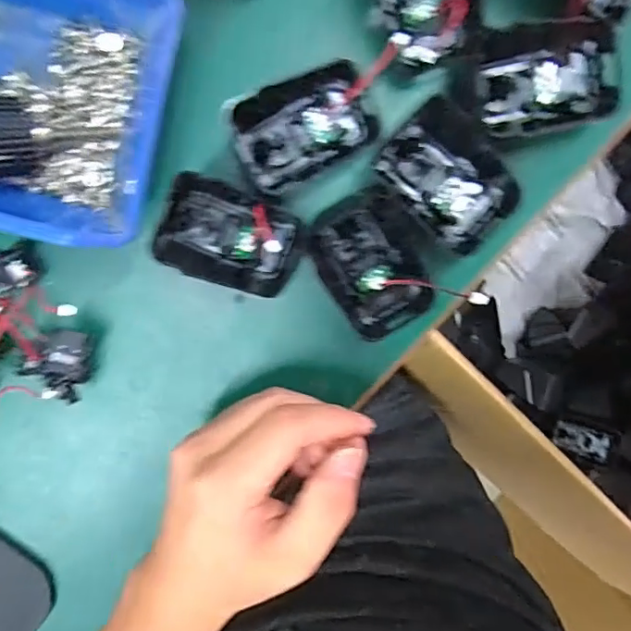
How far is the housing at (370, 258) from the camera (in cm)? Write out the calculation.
Edges: (336, 202), (409, 322)
Real span ≈ 7.0 cm
Apparent span = √((409 − 336)² + (322 − 202)²) = 140 px
Focal length ≈ 550 px
Depth = focal length × real span ÷ apparent span = 550 × 7.0 ÷ 140 = 27.5 cm
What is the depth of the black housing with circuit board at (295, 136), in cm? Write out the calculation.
Edges: (240, 168), (365, 101)
Real span ≈ 6.7 cm
Apparent span = √((365 − 240)² + (168 − 101)²) = 142 px
Depth = focal length × real span ÷ apparent span = 550 × 6.7 ÷ 142 = 26.0 cm
